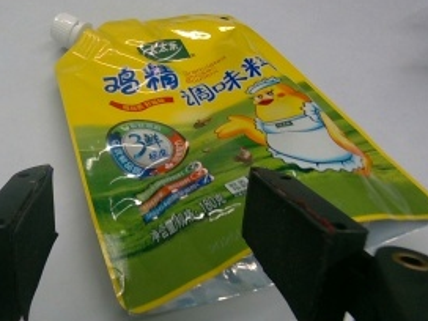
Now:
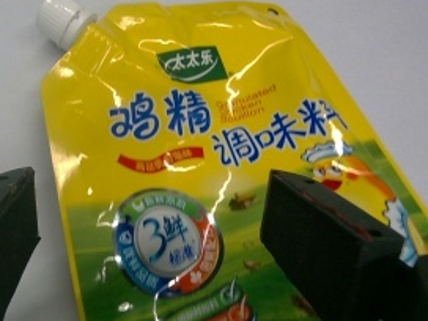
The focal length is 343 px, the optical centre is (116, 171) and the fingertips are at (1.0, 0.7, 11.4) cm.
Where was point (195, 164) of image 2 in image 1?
[167, 106]
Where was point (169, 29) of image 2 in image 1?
[145, 32]
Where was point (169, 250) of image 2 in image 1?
[148, 151]
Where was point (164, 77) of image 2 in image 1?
[143, 59]
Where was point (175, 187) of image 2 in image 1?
[153, 119]
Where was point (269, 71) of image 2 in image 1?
[220, 49]
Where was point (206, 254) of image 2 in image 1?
[176, 153]
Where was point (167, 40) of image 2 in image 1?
[145, 39]
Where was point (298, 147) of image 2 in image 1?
[242, 87]
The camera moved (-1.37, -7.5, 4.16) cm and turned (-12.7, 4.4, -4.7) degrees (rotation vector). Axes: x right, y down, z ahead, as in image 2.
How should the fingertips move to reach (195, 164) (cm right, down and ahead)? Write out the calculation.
Same point in image 1: (167, 106)
Lens distortion: small
With the camera's turn undone = (167, 106) rotated by (12.7, -4.4, 4.7) degrees = (152, 27)
Parallax in y = 27 - 164 = -137 px
Pixels from centre = 27 - 171 = -144 px
Depth = (focal length × move down - pixels from centre × move ahead) / parallax = (343 × (-7.5) - (-144) × 4.16) / (-137) = (-2572.5 - (-599.04)) / (-137) = -1973.46 / (-137) = 14.4 cm
Right of the camera = (x - centre x) × depth / focal length = (195 - 116) × 14.4 / 343 = 3.3 cm
Down from the camera = (y - centre y) × depth / focal length = (164 - 171) × 14.4 / 343 = -0.3 cm
From the fingertips = (right, down, depth) - fingertips = (3.3, -0.3, 14.4) - (1.0, 0.7, 11.4) = (2.3, -1.0, 3.0) cm
If I closed now, would that point be between the fingertips? no
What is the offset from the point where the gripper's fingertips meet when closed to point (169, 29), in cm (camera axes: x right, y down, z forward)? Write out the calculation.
Same point in image 1: (145, 32)
Lens distortion: small
With the camera's turn undone = (145, 32) rotated by (12.7, -4.4, 4.7) degrees = (137, -64)
Parallax in y = -64 - 29 = -93 px
Pixels from centre = -64 - 171 = -235 px
Depth = (focal length × move down - pixels from centre × move ahead) / parallax = (343 × (-7.5) - (-235) × 4.16) / (-93) = (-2572.5 - (-977.6)) / (-93) = -1594.9 / (-93) = 17.1 cm
Right of the camera = (x - centre x) × depth / focal length = (169 - 116) × 17.1 / 343 = 2.6 cm
Down from the camera = (y - centre y) × depth / focal length = (29 - 171) × 17.1 / 343 = -7.1 cm
From the fingertips = (right, down, depth) - fingertips = (2.6, -7.1, 17.1) - (1.0, 0.7, 11.4) = (1.6, -7.8, 5.7) cm
If I closed now, would that point be between the fingertips? no
